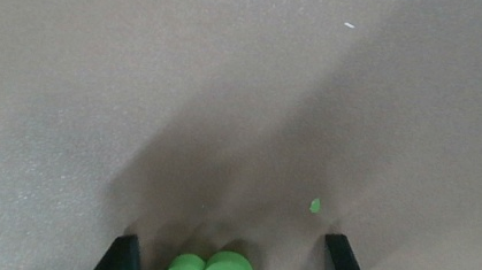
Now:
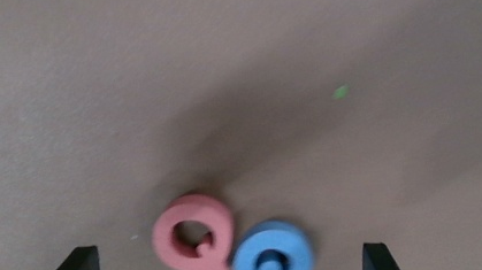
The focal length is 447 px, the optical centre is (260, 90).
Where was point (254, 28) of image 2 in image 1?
[205, 145]
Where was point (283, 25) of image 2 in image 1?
[237, 138]
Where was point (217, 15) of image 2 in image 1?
[161, 136]
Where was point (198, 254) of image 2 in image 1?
out of view
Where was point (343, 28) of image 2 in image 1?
[307, 131]
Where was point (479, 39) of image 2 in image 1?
[468, 123]
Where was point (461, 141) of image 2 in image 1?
[468, 243]
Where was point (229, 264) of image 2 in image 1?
out of view
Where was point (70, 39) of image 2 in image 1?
out of view
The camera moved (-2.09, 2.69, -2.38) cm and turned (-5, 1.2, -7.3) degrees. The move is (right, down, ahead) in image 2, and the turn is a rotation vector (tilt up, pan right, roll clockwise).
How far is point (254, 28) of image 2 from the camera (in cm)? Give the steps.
In image 1: (205, 145)
Lens distortion: small
Corrected for the turn = (205, 145) rotated by (5, -1.2, 7.3) degrees = (192, 98)
Parallax in y = 98 − 28 = 70 px
Pixels from centre = 98 − 90 = 8 px
Depth = (focal length × move down − pixels from centre × move ahead) ÷ parallax = (447 × 2.69 − 8 × (-2.38)) ÷ 70 = (1202.43 − (-19.04)) ÷ 70 = 1221.47 ÷ 70 = 17.4 cm
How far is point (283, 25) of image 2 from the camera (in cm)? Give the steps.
In image 1: (237, 138)
Lens distortion: small
Corrected for the turn = (237, 138) rotated by (5, -1.2, 7.3) degrees = (224, 95)
Parallax in y = 95 − 25 = 70 px
Pixels from centre = 95 − 90 = 5 px
Depth = (focal length × move down − pixels from centre × move ahead) ÷ parallax = (447 × 2.69 − 5 × (-2.38)) ÷ 70 = (1202.43 − (-11.9)) ÷ 70 = 1214.33 ÷ 70 = 17.3 cm
